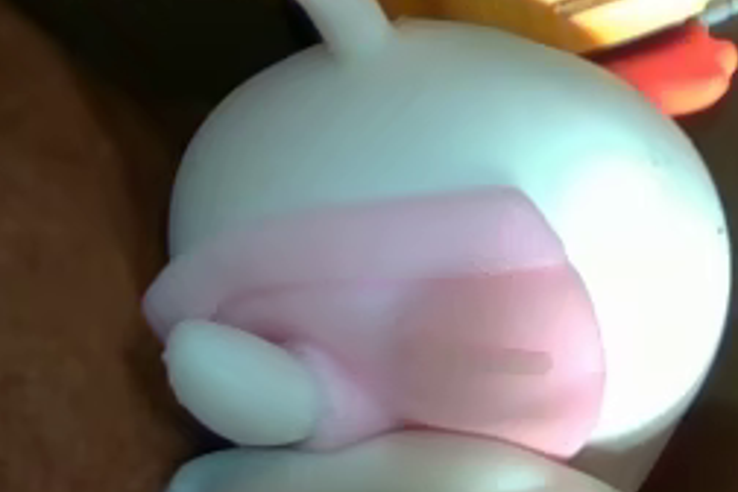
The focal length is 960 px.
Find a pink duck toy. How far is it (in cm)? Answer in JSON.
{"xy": [437, 300], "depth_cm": 8.4}
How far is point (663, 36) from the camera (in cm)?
9.5
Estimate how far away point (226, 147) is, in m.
0.09
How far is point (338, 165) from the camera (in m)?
0.09
